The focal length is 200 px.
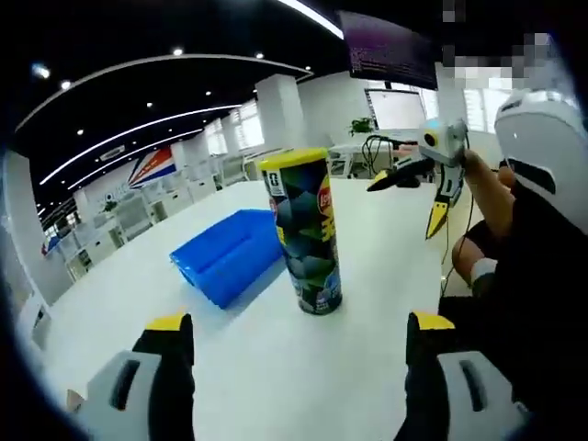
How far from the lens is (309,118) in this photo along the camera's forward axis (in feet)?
15.06

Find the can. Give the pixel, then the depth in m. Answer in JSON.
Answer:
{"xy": [305, 234], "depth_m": 0.191}

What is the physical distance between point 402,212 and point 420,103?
77.5cm

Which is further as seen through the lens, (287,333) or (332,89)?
(332,89)

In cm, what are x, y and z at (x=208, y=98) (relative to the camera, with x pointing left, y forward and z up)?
(241.5, 382.7, 326.4)

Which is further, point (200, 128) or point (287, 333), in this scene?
point (200, 128)

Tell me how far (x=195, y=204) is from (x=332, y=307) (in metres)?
1.08

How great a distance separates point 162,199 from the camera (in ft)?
6.14

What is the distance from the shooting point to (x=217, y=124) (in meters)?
5.48

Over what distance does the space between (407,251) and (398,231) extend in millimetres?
72

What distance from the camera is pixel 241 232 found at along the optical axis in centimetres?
48.3

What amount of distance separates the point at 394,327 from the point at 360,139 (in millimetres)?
2781

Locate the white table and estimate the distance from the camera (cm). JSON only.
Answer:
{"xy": [258, 367], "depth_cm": 18.8}

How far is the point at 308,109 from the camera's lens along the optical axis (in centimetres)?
450.3

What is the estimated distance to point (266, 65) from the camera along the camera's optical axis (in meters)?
3.07

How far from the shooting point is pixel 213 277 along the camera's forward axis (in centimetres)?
26.4

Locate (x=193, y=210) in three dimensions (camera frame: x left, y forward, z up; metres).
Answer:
(0.570, 0.913, 0.071)

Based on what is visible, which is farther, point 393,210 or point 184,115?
point 184,115

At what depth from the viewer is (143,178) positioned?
5090 millimetres

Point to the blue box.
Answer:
(228, 255)
